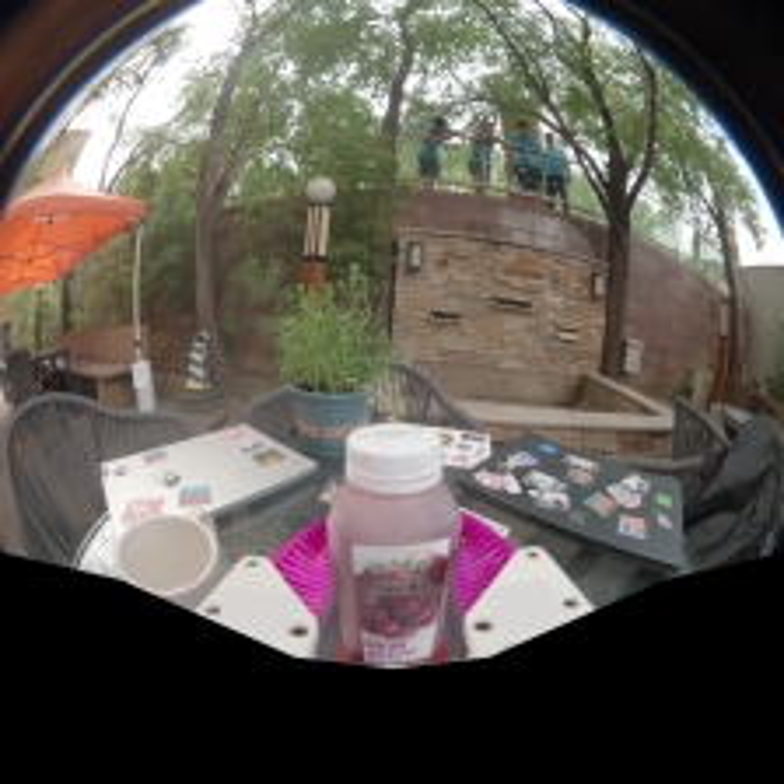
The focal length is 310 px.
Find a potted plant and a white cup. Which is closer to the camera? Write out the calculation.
Potted plant: pixel (334, 348), depth ≈ 46.9 cm
White cup: pixel (176, 558), depth ≈ 16.7 cm
Comparison: 16.7 < 46.9
Closer to the camera: white cup
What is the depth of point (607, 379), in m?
2.870
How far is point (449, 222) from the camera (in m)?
2.880
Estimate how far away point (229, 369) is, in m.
3.101
